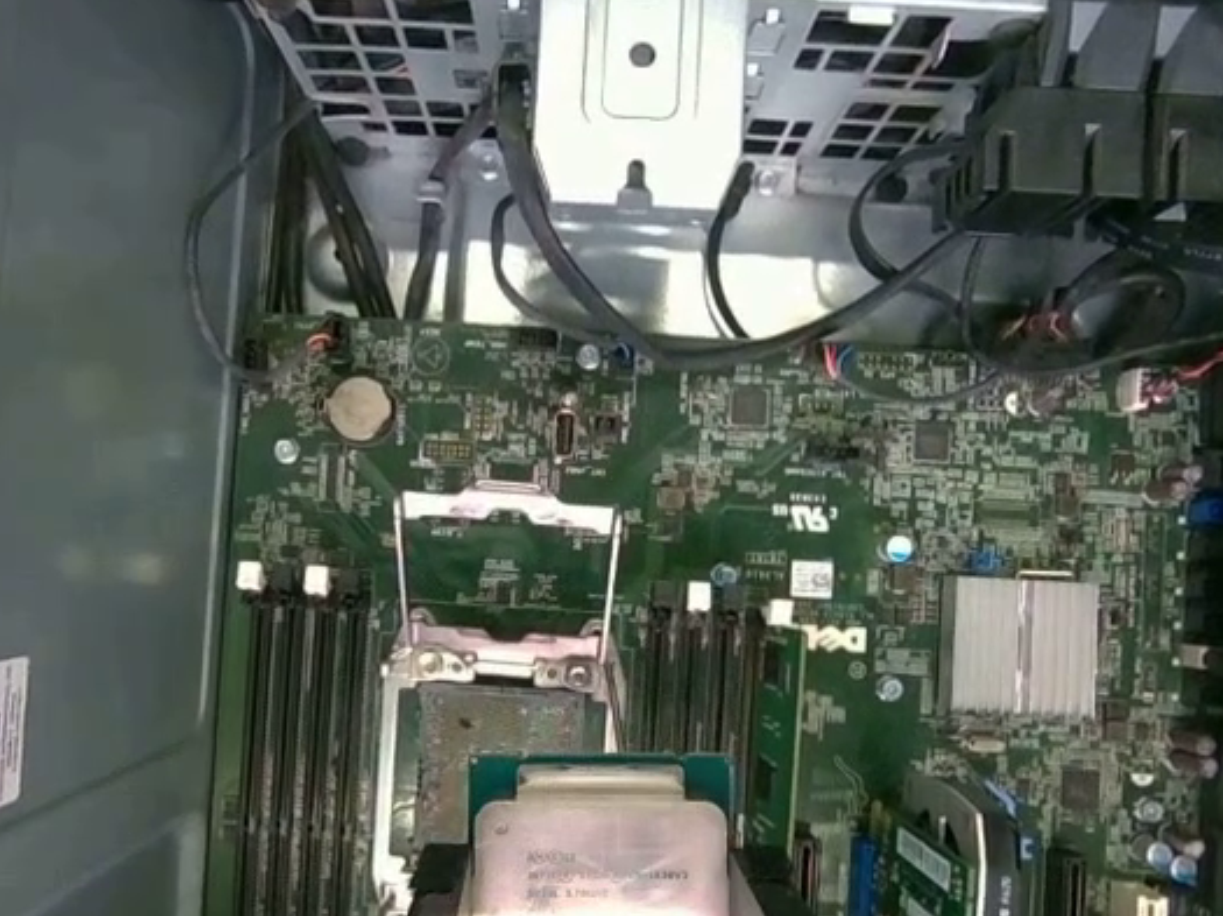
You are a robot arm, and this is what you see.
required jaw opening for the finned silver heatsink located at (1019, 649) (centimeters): 4.4
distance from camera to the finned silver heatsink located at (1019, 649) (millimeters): 277
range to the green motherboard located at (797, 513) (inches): 11.4
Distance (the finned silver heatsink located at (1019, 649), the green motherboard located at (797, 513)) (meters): 0.077
